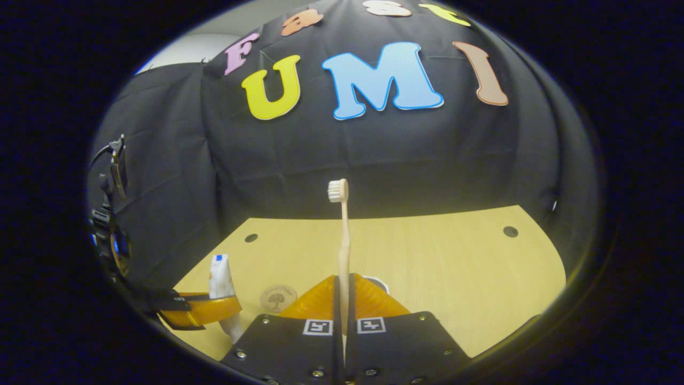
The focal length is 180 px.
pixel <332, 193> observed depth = 16.0 cm.
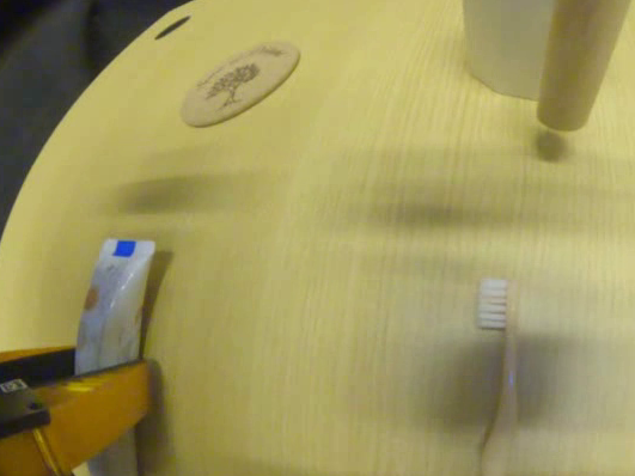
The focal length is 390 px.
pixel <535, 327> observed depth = 12.3 cm.
